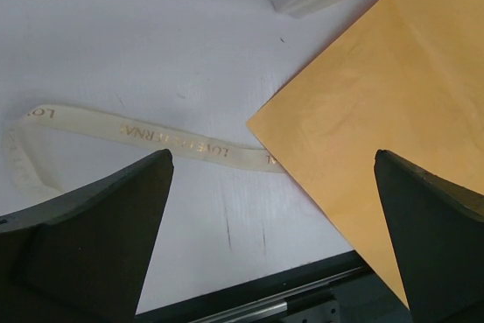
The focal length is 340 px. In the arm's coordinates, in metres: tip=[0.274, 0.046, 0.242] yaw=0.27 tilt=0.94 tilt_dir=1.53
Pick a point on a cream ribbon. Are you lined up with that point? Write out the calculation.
Cream ribbon: at (80, 121)
Going straight down, the gripper lands at: (192, 133)
Gap right in the picture ≈ -0.101 m
Gap up in the picture ≈ 0.013 m
Picture right, in the arm's axes = (cos(yaw), sin(yaw)) = (cos(0.27), sin(0.27)) = (0.964, 0.267)
Picture up, in the arm's axes = (-sin(yaw), cos(yaw)) = (-0.267, 0.964)
Move = gap right × picture right + gap up × picture up = -0.101 × (0.964, 0.267) + 0.013 × (-0.267, 0.964) = (-0.101, -0.014) m
Target = tip + move = (0.274, 0.046) + (-0.101, -0.014) = (0.173, 0.032) m
Distance to move = √((-0.101)² + (-0.014)²) = 0.102 m
Lined up (within 0.02 m)? 0.102 ≥ 0.02, so no
